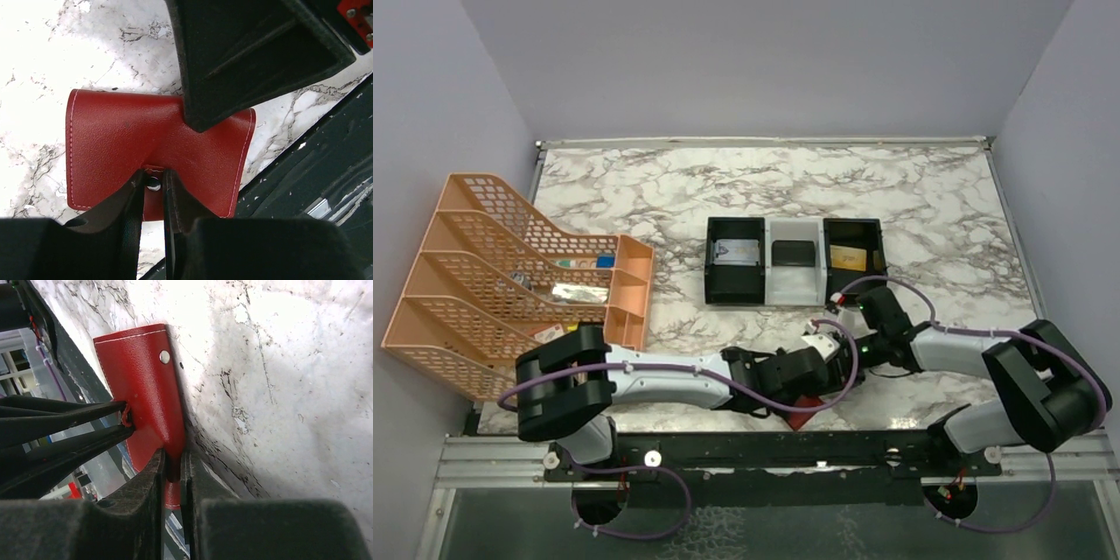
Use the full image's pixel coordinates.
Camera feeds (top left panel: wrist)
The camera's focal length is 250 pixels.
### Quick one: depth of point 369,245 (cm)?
20.5 cm

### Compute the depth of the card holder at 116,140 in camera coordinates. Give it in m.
0.140 m

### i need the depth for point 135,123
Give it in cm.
14.0 cm

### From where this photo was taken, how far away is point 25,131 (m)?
0.150 m

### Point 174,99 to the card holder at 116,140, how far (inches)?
1.6 in

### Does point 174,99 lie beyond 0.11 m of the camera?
Yep

